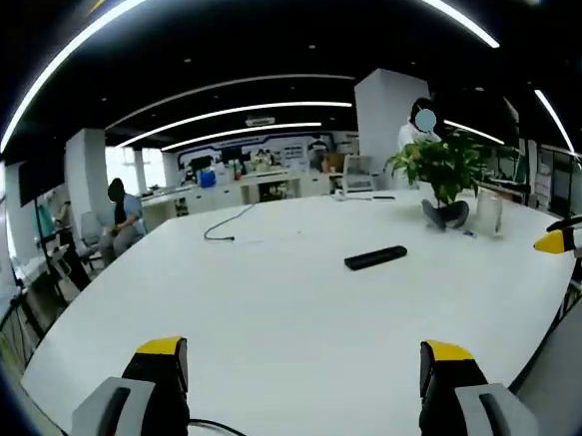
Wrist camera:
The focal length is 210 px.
What's the camera's distance to the potted plant at [446, 170]?
(A) 113.2 cm
(B) 25.8 cm
(C) 54.0 cm
Answer: (C) 54.0 cm
Tell me the distance from the viewpoint to the broad white table at [277, 309].
(A) 47.1 cm
(B) 30.2 cm
(C) 19.4 cm
(D) 12.4 cm
Answer: (B) 30.2 cm
i need the depth for the remote control at [375, 257]
(A) 25.9 cm
(B) 40.4 cm
Answer: (B) 40.4 cm
Say which is nearer to the lens: pixel [407, 101] or pixel [146, 149].
(A) pixel [407, 101]
(B) pixel [146, 149]
Answer: (A) pixel [407, 101]
how far away is the remote control at [375, 257] from pixel [270, 150]
(A) 450.4 cm
(B) 955.5 cm
Answer: (A) 450.4 cm
Estimate the camera's range to pixel [203, 178].
(A) 304.5 cm
(B) 153.2 cm
Answer: (A) 304.5 cm
I'd like the distance from the camera to pixel [270, 150].
(A) 835.0 cm
(B) 456.2 cm
Answer: (B) 456.2 cm
